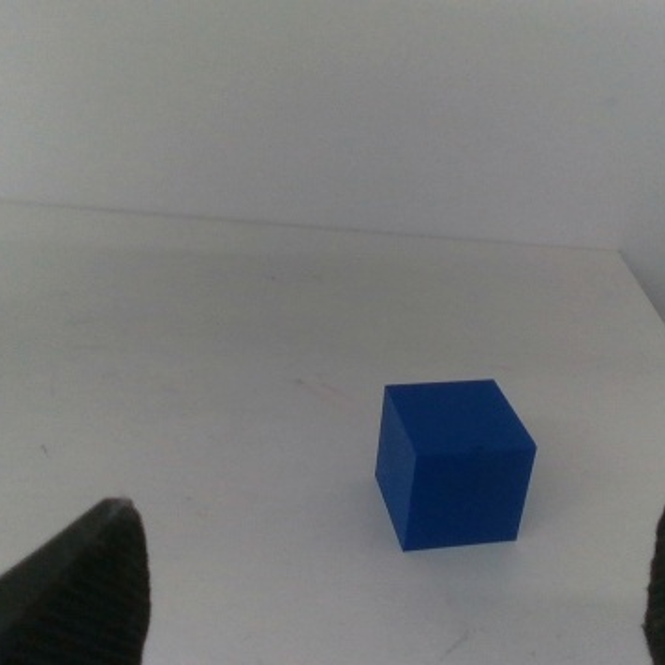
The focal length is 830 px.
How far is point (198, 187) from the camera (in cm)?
63.5
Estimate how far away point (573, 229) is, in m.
0.653
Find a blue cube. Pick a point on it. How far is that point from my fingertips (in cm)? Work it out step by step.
Where the fingertips would meet: at (407, 553), depth ≈ 11.9 cm
Blue cube: at (453, 460), depth ≈ 32.8 cm
Forward = object depth - fingertip depth = 32.8 - 11.9 = 20.9 cm
Right of the fingertips ≈ 3.0 cm
Down from the fingertips ≈ 2.0 cm
Total distance = √(forward² + right² + down²) = √(20.9² + 3.0² + 2.0²) = 21.2 cm
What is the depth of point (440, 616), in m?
0.321
